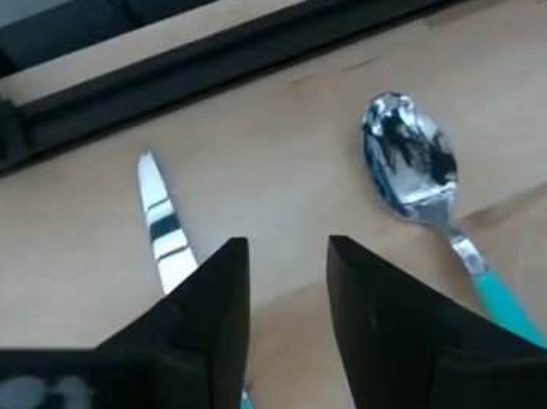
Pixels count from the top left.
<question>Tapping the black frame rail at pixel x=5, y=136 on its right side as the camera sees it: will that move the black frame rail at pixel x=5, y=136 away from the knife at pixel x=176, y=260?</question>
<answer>Yes.</answer>
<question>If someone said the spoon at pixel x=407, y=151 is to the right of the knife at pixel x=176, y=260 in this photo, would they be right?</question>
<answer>Yes.</answer>
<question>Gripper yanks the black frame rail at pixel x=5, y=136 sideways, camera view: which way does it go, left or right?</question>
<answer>Right.</answer>
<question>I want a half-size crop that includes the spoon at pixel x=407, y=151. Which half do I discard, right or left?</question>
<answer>Left.</answer>
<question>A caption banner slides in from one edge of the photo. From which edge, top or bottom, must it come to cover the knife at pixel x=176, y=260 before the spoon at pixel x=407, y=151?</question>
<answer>Bottom.</answer>
